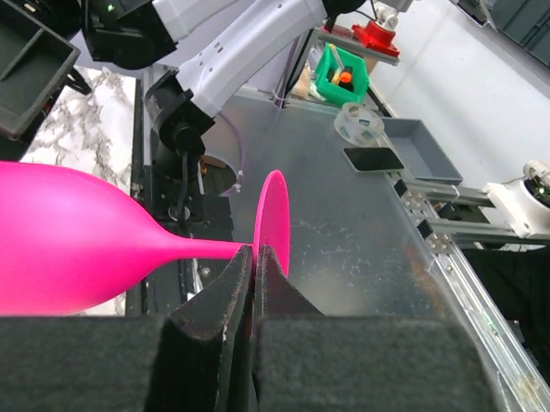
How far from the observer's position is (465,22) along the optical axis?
2.444 meters

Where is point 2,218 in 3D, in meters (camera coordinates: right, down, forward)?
(-0.116, 0.005, 0.152)

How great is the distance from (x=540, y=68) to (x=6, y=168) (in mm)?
2531

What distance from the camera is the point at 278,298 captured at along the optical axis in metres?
0.090

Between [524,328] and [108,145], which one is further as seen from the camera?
[524,328]

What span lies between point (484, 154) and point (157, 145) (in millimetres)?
2304

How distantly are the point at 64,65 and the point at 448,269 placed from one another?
2.166 feet

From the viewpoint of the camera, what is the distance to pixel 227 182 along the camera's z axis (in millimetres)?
603

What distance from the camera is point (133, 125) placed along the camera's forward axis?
1.998ft

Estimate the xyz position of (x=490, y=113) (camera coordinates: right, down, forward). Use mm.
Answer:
(1352, -579, 2270)

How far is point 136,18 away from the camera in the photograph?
1.106 feet

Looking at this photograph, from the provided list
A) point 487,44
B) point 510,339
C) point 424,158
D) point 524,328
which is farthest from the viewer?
point 424,158

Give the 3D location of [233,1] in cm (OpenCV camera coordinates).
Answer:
(-4.4, -21.4, 37.9)

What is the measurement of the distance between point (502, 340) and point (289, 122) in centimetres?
57.2

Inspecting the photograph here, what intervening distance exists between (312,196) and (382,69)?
2.960 m

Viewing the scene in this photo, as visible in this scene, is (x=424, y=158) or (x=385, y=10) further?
(x=424, y=158)

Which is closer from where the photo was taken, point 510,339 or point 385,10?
point 510,339

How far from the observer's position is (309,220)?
0.613m

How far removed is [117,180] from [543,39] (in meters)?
2.350

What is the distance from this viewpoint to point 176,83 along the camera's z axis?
1.524 feet

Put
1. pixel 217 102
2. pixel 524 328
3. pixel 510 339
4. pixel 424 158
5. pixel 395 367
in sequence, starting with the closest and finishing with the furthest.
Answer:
pixel 395 367 < pixel 217 102 < pixel 510 339 < pixel 524 328 < pixel 424 158

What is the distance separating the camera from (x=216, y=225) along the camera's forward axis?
528mm

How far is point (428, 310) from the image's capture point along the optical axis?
1.909ft
